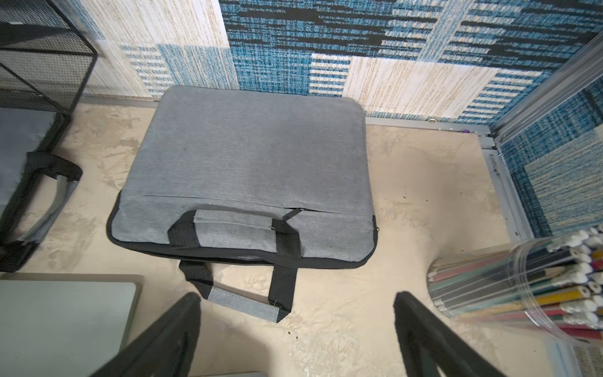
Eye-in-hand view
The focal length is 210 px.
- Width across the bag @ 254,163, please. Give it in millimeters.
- 407 mm
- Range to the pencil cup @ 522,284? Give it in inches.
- 7.4 in
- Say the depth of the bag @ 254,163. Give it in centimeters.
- 36.4 cm
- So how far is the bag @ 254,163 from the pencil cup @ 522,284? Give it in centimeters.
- 34.7 cm
